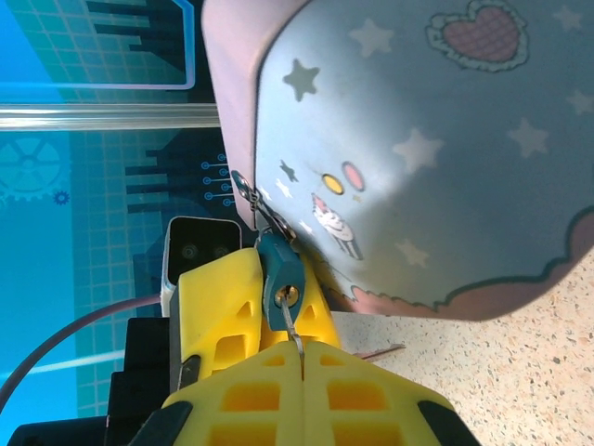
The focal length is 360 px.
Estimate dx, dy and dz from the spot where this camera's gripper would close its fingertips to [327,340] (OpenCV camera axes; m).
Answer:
(0.009, 0.006, 0.037)

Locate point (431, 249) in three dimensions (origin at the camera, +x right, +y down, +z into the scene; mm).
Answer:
(23, 4, 63)

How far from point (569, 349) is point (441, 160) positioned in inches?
7.16

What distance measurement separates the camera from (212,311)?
11.6cm

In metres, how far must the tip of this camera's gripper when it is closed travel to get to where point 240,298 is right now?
0.03

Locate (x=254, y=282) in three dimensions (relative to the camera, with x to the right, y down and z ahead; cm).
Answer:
(-1.4, 1.8, 11.5)

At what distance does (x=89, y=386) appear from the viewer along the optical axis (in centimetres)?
66.5

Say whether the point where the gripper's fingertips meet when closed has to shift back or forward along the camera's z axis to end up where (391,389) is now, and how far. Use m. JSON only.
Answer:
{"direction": "back", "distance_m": 0.026}

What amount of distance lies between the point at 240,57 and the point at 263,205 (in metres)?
0.07

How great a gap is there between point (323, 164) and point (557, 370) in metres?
0.19

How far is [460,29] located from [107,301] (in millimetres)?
788

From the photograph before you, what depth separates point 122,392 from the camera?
0.15 m

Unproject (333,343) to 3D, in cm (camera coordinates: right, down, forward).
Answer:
(1.3, 4.2, 13.1)

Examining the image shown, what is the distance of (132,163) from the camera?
2.576 feet

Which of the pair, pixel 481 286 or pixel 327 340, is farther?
pixel 327 340

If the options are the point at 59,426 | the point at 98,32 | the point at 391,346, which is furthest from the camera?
the point at 98,32

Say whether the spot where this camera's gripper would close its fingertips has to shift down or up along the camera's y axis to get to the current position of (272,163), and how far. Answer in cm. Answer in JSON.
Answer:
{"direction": "up", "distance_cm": 5.1}

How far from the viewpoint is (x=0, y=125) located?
718mm

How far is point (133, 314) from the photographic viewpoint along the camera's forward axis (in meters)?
0.72

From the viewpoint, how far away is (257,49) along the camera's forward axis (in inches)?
2.50

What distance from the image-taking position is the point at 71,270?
70.5 centimetres

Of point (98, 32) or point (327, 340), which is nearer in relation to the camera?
point (327, 340)

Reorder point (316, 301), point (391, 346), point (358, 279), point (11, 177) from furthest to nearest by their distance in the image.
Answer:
1. point (11, 177)
2. point (391, 346)
3. point (316, 301)
4. point (358, 279)

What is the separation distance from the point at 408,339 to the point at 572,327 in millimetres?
153

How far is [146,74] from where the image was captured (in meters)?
0.70

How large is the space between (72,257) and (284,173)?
76.5 cm
